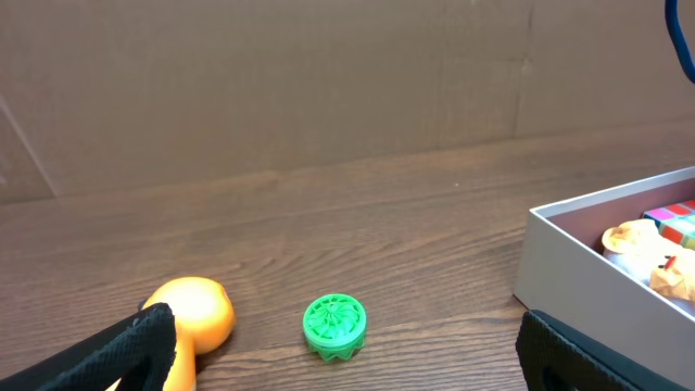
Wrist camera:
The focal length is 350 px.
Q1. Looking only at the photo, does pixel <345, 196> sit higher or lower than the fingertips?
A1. Pixel <345, 196> is higher in the photo.

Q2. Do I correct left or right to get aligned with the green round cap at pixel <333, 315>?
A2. In the photo, the green round cap at pixel <333, 315> is found to the left of the gripper.

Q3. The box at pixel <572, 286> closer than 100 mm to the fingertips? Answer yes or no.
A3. no

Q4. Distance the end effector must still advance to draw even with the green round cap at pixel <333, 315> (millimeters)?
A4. The remaining forward travel before the fingers are even with the green round cap at pixel <333, 315> is 142 mm.

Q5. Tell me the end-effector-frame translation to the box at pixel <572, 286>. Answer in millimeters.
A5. In the end effector's frame, the offset from the fingertips to the box at pixel <572, 286> is 158 mm to the right, 93 mm down and 123 mm forward.

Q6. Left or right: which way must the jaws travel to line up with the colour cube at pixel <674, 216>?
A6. Relative to the gripper, the colour cube at pixel <674, 216> is on the right.

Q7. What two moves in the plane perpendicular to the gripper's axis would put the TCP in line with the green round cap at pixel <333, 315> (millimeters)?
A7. The alignment correction needed for the green round cap at pixel <333, 315> in gripper coordinates is 12 mm to the left and 139 mm down.

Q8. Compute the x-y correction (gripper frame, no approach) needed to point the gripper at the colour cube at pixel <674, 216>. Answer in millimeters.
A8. The alignment correction needed for the colour cube at pixel <674, 216> in the tool frame is 284 mm to the right and 78 mm down.

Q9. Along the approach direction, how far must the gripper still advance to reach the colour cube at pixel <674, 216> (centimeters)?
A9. The approach-axis offset between the TCP and the colour cube at pixel <674, 216> is 19.6 cm.

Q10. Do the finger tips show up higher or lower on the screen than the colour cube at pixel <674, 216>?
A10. In the photo, the finger tips appear lower than the colour cube at pixel <674, 216>.

